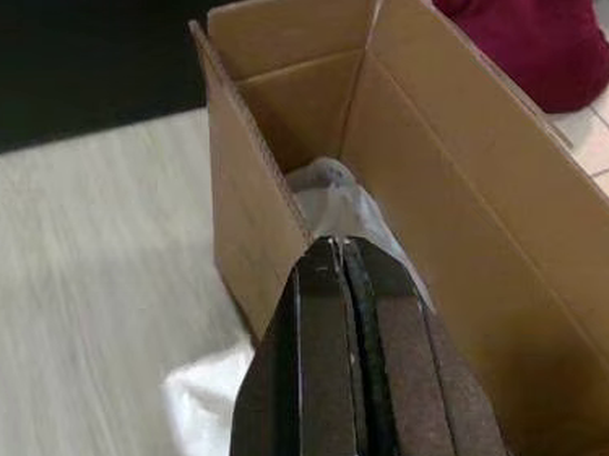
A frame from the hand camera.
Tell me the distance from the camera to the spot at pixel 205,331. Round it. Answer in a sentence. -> It's 78 cm away.
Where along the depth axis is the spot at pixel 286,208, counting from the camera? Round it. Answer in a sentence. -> It's roughly 42 cm from the lens.
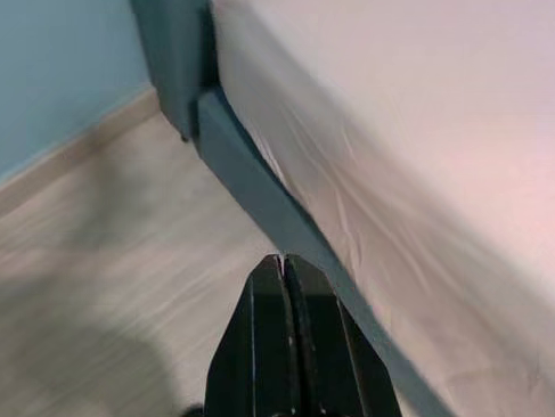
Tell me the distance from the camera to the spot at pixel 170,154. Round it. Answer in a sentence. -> It's 81 cm away.
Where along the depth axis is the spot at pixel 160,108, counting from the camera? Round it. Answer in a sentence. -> It's roughly 82 cm from the lens.
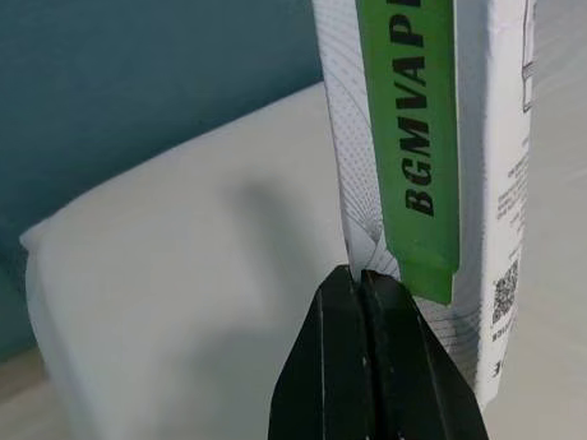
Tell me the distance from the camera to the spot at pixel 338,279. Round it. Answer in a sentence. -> It's 10 cm away.
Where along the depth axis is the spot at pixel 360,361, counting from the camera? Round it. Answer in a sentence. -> It's roughly 8 cm from the lens.
